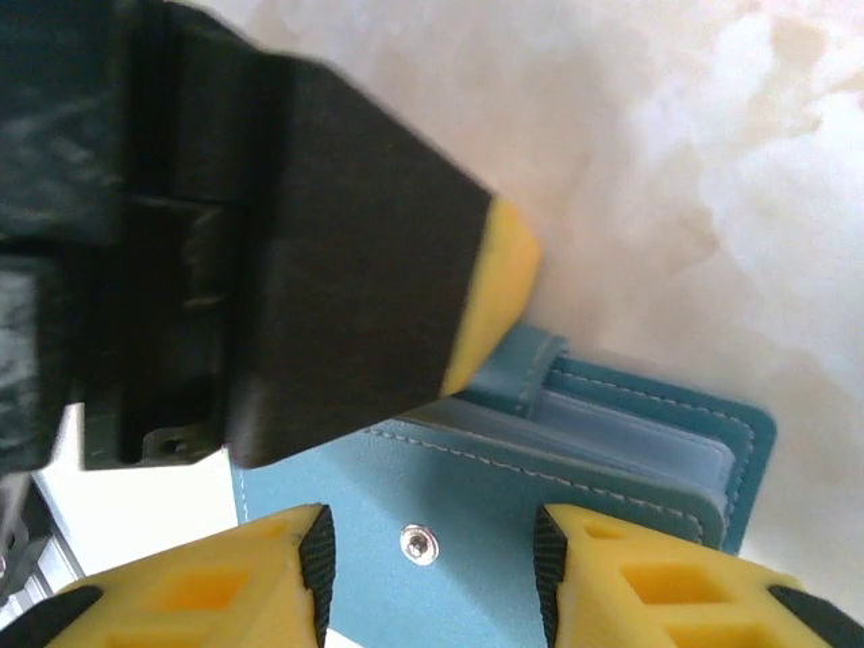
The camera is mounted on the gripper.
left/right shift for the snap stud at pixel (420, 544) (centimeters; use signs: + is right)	-0.3
